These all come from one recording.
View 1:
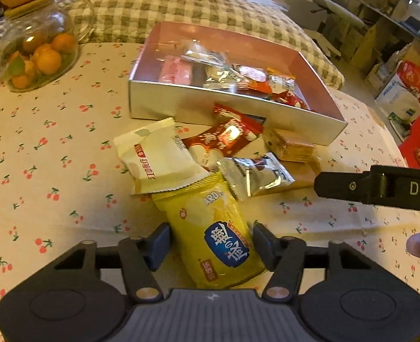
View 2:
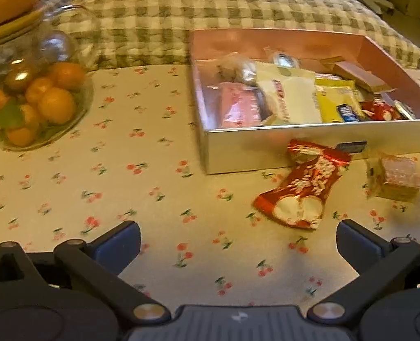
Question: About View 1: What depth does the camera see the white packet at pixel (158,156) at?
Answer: Around 16.7 centimeters.

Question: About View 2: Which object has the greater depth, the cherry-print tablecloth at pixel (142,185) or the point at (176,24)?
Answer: The point at (176,24).

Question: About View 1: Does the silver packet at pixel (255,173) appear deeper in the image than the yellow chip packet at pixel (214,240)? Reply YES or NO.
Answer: YES.

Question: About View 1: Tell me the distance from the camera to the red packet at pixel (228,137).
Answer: Around 19.2 centimeters.

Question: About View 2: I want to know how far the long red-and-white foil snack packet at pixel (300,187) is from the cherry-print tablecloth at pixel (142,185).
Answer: Around 12.5 centimeters.

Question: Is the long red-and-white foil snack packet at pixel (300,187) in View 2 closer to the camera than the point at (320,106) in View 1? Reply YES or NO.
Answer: YES.

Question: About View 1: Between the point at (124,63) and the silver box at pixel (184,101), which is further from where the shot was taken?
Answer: The point at (124,63).

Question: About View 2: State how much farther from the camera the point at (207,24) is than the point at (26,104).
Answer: Around 9.7 centimeters.

